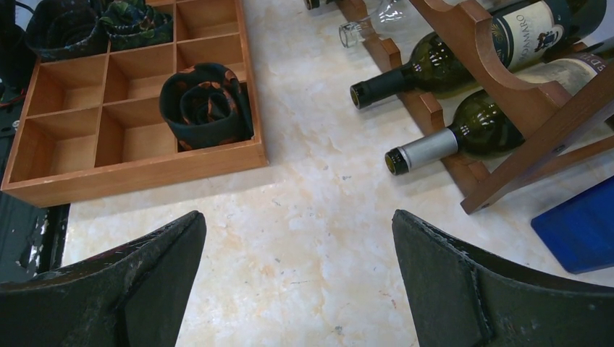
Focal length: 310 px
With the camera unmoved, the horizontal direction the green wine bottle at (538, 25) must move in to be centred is left.
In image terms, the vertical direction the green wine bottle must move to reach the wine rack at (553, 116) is down.
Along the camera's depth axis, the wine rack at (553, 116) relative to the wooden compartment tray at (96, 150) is closer.
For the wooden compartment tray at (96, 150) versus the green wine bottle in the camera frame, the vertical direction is down.
